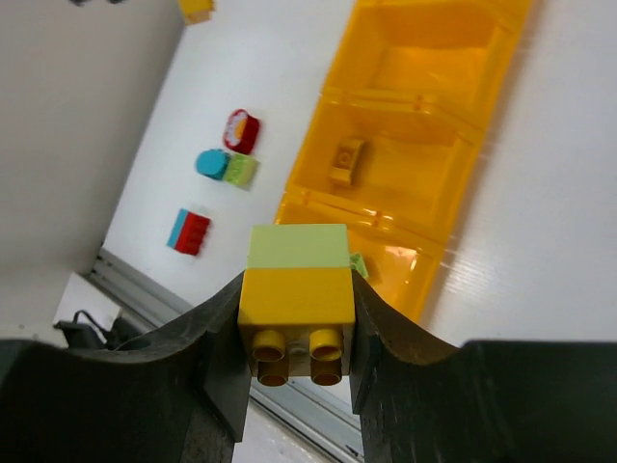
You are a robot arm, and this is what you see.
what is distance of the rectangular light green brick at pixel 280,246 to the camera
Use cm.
About 12.1 centimeters.
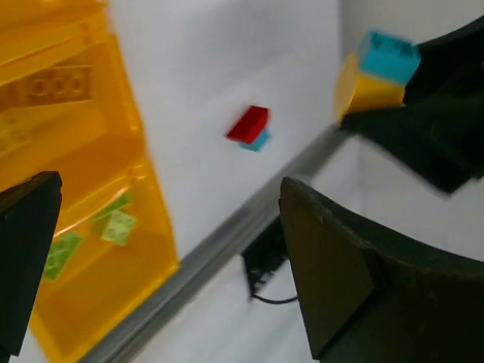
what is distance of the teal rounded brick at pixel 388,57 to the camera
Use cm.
About 25.6 centimeters.
